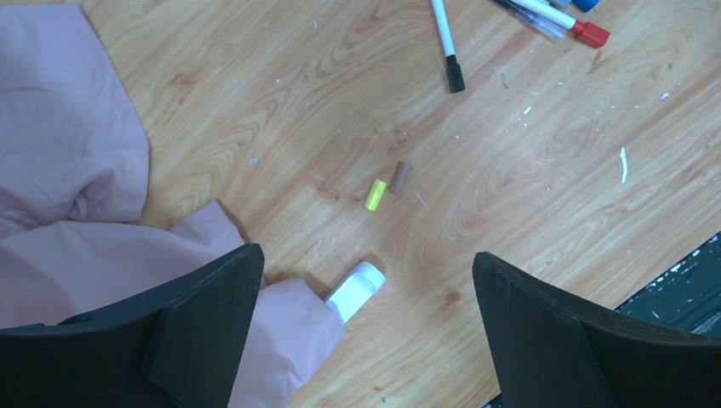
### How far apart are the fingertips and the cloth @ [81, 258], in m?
Roughly 0.342 m

